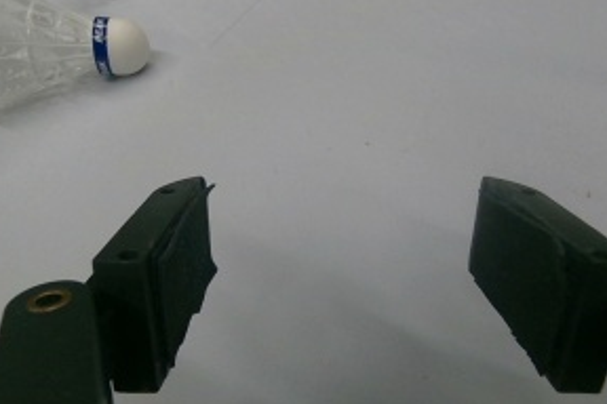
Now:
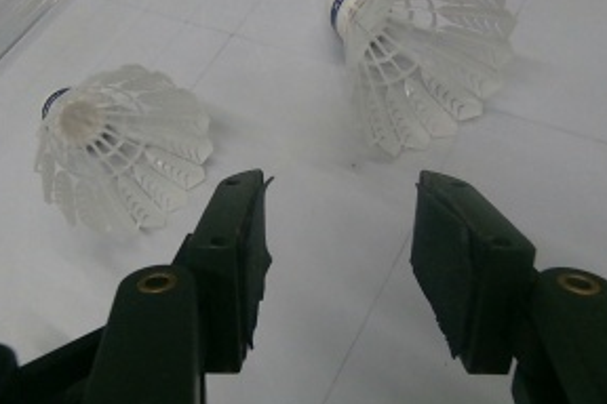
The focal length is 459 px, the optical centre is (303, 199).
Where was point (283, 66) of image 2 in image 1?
out of view
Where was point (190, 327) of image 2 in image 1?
on the gripper
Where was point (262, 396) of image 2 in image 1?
[184, 39]
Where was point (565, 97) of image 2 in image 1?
out of view
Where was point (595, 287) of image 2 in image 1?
on the gripper
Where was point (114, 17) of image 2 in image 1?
out of view
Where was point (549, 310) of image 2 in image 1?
on the gripper
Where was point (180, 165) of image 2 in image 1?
out of view
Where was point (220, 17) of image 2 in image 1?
out of view
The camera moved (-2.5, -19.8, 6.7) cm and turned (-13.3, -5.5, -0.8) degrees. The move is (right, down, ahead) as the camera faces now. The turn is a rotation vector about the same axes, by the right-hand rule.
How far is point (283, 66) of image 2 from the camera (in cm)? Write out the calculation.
Match in image 1: out of view, so can't triangulate
Depth by eye ≈ 21.0 cm
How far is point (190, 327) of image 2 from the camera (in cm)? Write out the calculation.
Match in image 1: it moves with the camera, so can't triangulate
Depth by eye ≈ 6.4 cm
